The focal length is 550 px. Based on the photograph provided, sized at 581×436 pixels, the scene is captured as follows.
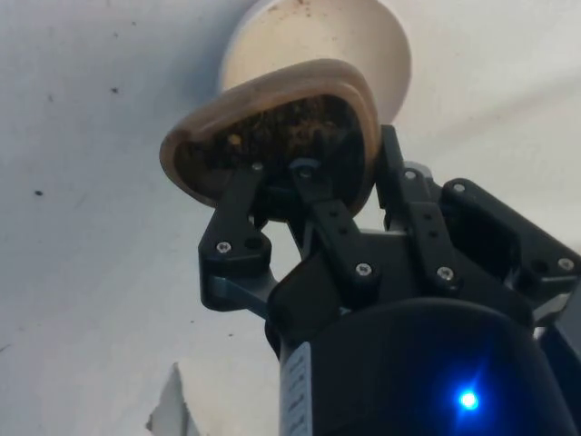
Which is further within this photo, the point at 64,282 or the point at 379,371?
the point at 64,282

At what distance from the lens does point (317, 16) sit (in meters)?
0.357

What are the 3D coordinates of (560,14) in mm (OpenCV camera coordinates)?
(190, -151, 394)

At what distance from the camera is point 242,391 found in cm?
61.5

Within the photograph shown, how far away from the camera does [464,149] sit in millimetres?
457

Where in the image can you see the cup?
(271, 127)

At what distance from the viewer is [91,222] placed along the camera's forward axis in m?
0.424

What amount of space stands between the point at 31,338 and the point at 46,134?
0.687 ft

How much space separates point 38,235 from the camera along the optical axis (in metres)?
0.422

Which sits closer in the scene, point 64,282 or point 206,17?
point 206,17

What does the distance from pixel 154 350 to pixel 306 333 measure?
444 mm

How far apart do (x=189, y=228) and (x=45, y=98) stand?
145 millimetres

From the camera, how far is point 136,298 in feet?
1.596

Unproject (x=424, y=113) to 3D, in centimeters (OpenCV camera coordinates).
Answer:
(10.1, -8.7, 42.5)

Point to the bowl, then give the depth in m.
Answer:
(319, 35), 0.364 m

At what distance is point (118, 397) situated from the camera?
0.572 metres

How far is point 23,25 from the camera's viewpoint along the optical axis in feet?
1.065

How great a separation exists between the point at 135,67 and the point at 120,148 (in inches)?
2.42

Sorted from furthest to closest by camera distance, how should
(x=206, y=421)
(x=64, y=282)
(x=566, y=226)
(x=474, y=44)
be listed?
1. (x=206, y=421)
2. (x=566, y=226)
3. (x=64, y=282)
4. (x=474, y=44)
